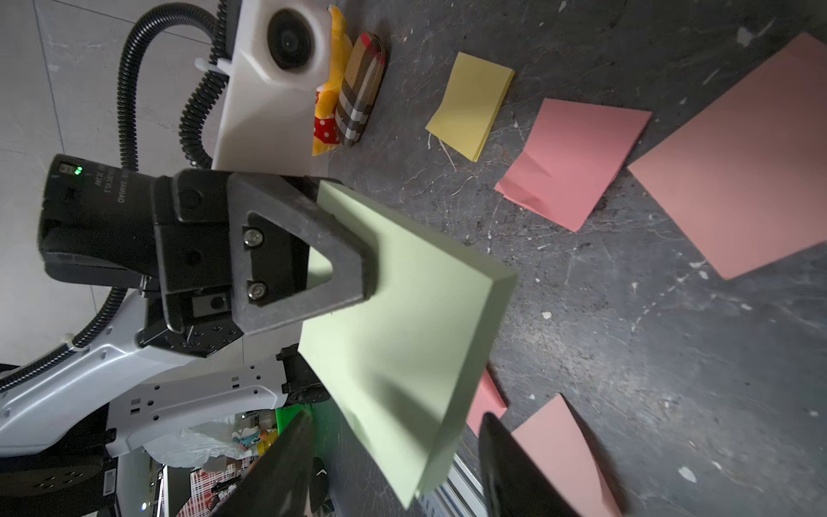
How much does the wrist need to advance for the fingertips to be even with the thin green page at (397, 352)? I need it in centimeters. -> 0.6 centimeters
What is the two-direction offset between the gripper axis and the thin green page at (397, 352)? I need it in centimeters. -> 0.1 centimeters to the left, 2.3 centimeters up
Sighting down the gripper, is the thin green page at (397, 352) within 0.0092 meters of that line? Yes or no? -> No
